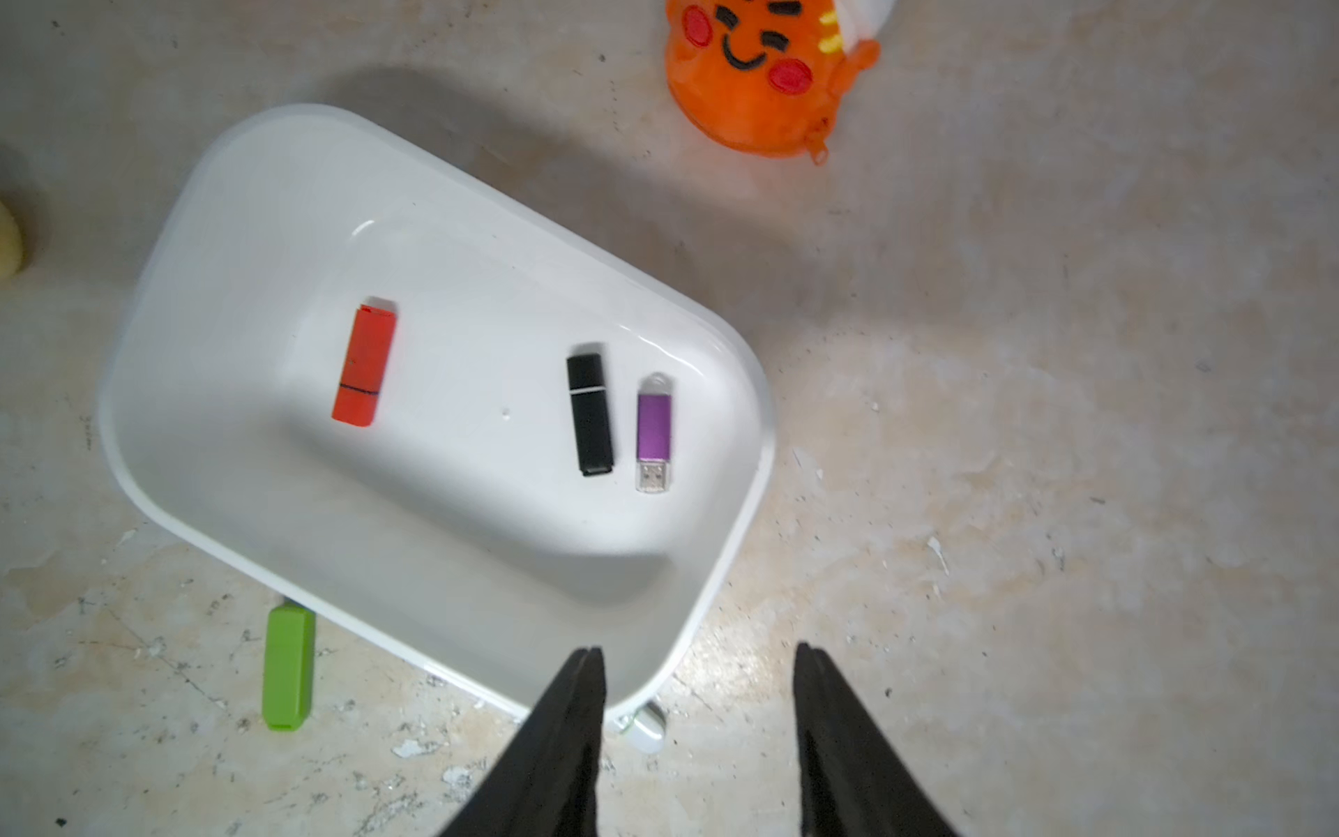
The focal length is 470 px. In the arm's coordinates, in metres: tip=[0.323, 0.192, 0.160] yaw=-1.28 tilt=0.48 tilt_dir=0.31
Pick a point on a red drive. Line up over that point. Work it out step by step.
Red drive: at (374, 323)
Spot straight below the gripper: (683, 522)
Offset right in the picture ≈ -0.157 m
Offset up in the picture ≈ 0.094 m
Picture right, in the arm's axes = (cos(yaw), sin(yaw)) = (cos(-1.28), sin(-1.28)) = (0.287, -0.958)
Picture up, in the arm's axes = (-sin(yaw), cos(yaw)) = (0.958, 0.287)
Move = offset right × picture right + offset up × picture up = -0.157 × (0.287, -0.958) + 0.094 × (0.958, 0.287) = (0.045, 0.177) m
New position = tip + move = (0.323, 0.192) + (0.045, 0.177) = (0.368, 0.369) m
Distance to move = √(0.045² + 0.177²) = 0.183 m
Already lined up (within 0.02 m)? 0.183 ≥ 0.02, so no
